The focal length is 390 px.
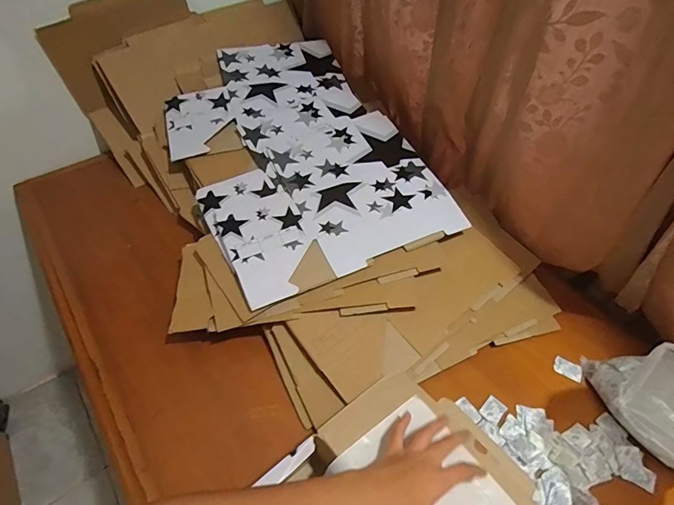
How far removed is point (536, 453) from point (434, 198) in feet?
1.44

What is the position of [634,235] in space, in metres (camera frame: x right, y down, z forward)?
(0.440, -0.025, 0.583)

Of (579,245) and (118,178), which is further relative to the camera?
(118,178)

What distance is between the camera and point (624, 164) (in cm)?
55.4

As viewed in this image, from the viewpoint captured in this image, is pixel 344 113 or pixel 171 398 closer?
pixel 171 398

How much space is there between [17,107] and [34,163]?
260 millimetres

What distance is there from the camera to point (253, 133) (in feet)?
2.74

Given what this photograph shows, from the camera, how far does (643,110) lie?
0.50 m

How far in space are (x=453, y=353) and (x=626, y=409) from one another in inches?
9.25

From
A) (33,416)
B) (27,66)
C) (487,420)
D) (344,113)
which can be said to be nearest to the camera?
(487,420)

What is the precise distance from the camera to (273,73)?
3.145ft

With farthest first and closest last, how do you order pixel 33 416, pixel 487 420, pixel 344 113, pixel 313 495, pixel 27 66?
pixel 33 416, pixel 344 113, pixel 27 66, pixel 487 420, pixel 313 495

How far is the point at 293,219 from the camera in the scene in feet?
2.30

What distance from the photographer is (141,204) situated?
2.931ft

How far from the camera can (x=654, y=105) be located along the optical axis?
0.49 meters

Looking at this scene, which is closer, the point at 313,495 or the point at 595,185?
the point at 313,495

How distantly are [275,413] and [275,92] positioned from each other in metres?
0.70

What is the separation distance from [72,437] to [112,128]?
968 mm

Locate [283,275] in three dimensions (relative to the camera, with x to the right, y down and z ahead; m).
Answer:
(-0.086, 0.037, 0.636)

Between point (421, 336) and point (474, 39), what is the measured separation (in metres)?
0.53

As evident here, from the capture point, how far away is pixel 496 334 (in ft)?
2.15

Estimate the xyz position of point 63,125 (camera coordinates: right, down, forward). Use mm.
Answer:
(-647, -300, 931)

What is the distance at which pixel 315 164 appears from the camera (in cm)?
78.7
